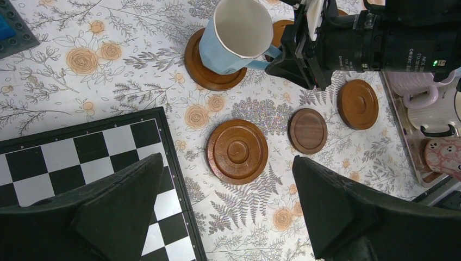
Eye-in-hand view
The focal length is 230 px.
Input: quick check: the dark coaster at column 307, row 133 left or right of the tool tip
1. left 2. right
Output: 2. right
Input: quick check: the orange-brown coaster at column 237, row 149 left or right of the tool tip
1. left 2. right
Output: 2. right
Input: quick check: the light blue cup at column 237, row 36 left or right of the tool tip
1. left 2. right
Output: 2. right
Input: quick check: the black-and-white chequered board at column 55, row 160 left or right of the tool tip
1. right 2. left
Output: 2. left
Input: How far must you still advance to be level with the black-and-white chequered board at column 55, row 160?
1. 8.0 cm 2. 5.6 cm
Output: 1. 8.0 cm
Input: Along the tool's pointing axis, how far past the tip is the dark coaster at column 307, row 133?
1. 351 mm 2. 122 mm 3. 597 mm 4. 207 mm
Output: 4. 207 mm
